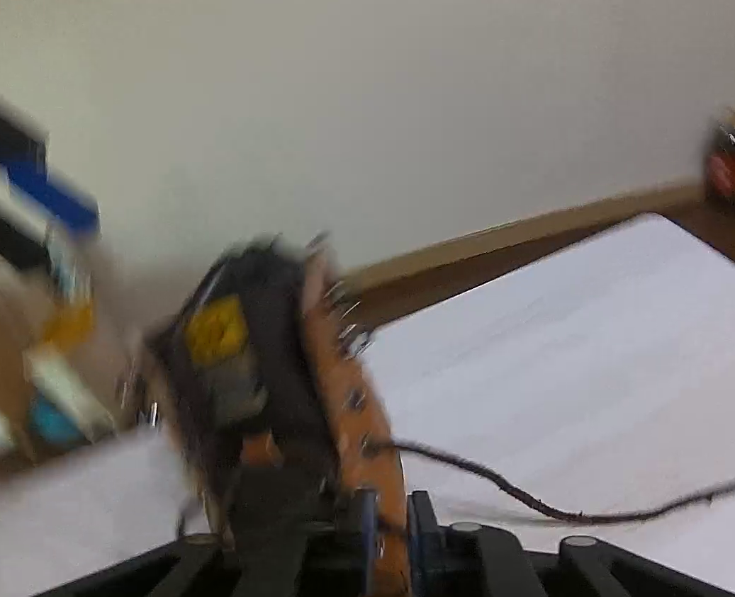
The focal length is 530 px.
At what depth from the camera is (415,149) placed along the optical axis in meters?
1.517

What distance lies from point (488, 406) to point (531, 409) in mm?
30

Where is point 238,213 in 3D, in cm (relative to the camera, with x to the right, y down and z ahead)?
(-39.8, -27.1, 159.6)

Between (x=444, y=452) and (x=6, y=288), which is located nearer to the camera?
(x=444, y=452)

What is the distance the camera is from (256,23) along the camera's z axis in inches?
50.48

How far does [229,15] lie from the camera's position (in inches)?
49.72

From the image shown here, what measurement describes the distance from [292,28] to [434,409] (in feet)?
4.184

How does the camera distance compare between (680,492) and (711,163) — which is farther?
(711,163)

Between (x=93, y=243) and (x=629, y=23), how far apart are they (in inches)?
70.77

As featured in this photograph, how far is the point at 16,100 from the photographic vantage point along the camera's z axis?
1.303 meters

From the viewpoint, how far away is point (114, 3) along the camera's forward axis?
1.200 m

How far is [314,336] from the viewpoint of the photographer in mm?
198

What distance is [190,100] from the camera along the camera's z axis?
138.7 centimetres

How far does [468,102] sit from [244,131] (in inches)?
25.30

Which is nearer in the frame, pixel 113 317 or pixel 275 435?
pixel 275 435

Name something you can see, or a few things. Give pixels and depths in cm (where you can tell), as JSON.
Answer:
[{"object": "table", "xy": [633, 361], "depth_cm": 33.3}, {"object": "loose lace", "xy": [669, 504]}, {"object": "boot", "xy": [272, 382], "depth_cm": 19.6}]

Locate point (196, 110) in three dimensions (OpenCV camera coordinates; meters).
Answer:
(-0.488, -0.557, 1.405)

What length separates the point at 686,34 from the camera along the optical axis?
49.68 inches
